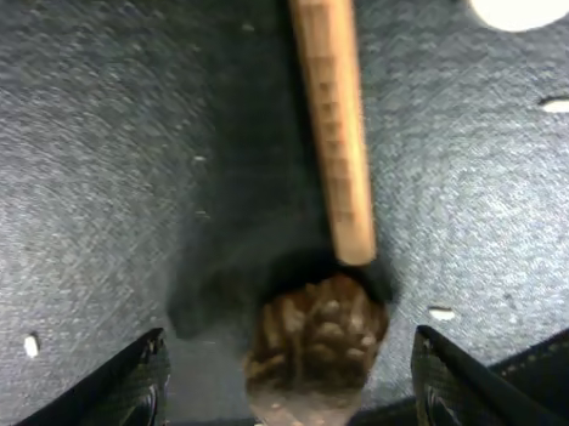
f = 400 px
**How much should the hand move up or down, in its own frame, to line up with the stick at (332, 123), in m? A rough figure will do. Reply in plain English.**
Nudge it 0.06m up.

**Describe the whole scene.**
A long ridged stick lies on a dark, textured surface, with a lumpy brown object near its lower end. Black fingers reach in at the bottom on either side of the lumpy object. A few small pale bits are scattered around, and part of a white rounded object shows at the top right.

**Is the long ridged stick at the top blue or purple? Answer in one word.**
Tan

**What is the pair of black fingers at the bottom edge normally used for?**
They are used to grip and hold objects.

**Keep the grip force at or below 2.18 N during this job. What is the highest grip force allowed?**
2.18 N

